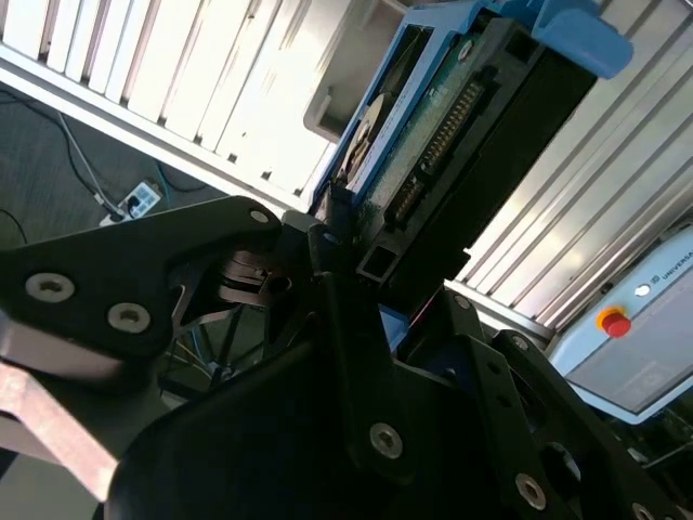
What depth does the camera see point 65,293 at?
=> roughly 6.9 cm
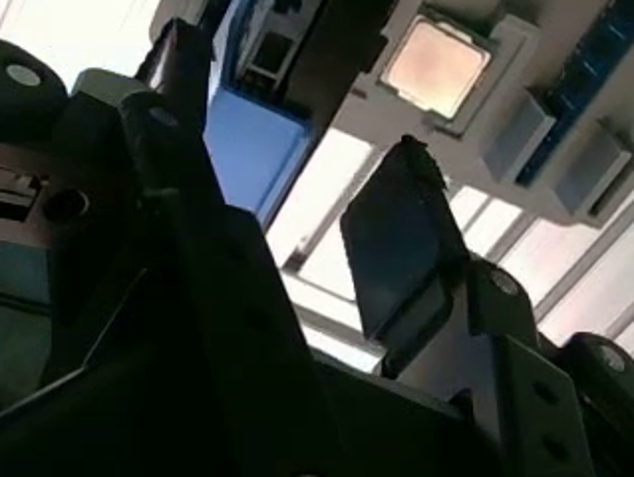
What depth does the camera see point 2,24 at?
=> roughly 30.3 cm
